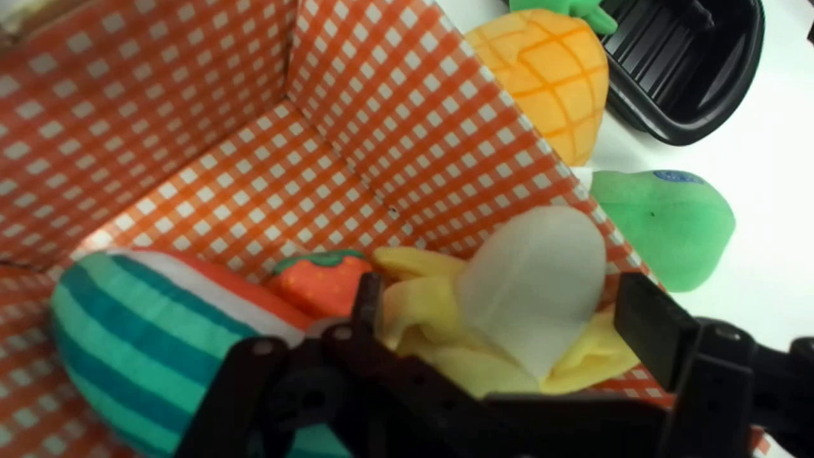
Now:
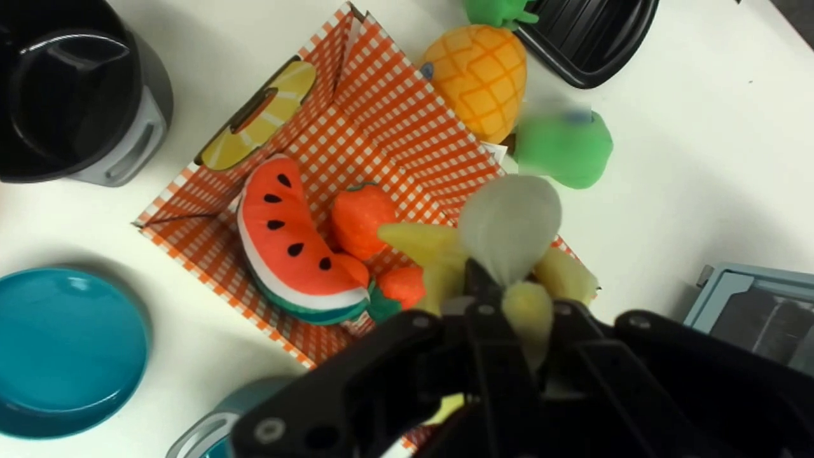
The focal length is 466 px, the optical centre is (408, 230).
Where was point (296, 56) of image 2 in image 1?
out of view
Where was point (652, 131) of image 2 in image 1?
[758, 224]
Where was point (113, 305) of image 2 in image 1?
out of view
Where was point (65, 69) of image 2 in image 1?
out of view
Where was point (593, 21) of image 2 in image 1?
[676, 64]
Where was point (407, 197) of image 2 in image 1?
hidden
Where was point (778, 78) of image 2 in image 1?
out of view
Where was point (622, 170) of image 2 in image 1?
[721, 273]
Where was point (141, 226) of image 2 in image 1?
out of view
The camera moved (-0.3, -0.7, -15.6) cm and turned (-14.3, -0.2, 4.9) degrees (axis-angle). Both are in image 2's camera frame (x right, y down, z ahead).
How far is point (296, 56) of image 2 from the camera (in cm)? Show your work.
Same point in image 1: out of view, so can't triangulate
Depth by eye ≈ 25.7 cm
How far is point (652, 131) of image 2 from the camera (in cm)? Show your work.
Same point in image 1: (758, 224)
Lens distortion: small
Without the rotation = (758, 224) rotated by (14.3, 0.2, -4.9) degrees = (769, 73)
Disparity in x = 769 − 652 = 117 px
Pixels from centre = 769 − 408 = 361 px
Depth = (focal length × move right − pixels from centre × move ahead) / disparity = (466 × (-0.3) − 361 × (-15.6)) / 117 = (-139.8 − (-5631.6)) / 117 = 5491.8 / 117 = 46.9 cm
